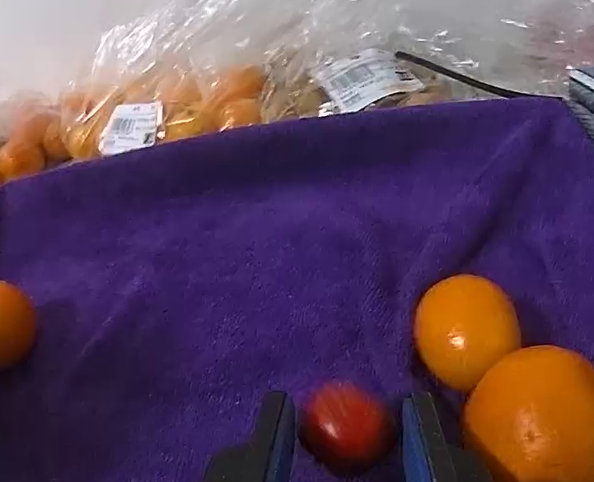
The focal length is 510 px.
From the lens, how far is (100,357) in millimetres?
195

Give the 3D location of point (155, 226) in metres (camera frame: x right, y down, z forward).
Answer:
(-0.075, -0.008, 0.262)

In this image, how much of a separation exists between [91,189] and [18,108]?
0.186 meters

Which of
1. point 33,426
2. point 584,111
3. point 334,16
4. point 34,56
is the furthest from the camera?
point 34,56

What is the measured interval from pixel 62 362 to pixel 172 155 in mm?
120

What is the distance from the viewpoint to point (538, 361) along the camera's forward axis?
10.6 cm

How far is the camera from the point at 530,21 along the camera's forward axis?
0.923 feet

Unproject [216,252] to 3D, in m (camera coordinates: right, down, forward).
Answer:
(-0.037, 0.005, 0.231)

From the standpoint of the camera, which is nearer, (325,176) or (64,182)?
(325,176)

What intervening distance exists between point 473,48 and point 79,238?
249 mm

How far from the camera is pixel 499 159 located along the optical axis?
204mm

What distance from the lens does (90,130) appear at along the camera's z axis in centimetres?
35.8

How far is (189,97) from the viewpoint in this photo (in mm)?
317

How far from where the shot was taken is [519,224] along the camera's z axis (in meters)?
0.188

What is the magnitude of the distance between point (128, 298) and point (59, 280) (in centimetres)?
5.6

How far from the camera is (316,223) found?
0.225 meters

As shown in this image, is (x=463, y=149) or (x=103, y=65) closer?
(x=463, y=149)

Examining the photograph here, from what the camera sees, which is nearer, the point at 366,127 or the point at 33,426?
the point at 33,426

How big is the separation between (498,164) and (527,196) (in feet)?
0.065

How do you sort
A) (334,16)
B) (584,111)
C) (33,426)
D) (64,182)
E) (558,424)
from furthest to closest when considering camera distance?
(334,16) > (64,182) > (584,111) > (33,426) > (558,424)

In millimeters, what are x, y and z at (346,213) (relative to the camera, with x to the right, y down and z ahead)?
(22, -12, 224)

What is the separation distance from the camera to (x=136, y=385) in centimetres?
18.0

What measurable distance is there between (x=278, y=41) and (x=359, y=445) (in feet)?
0.925
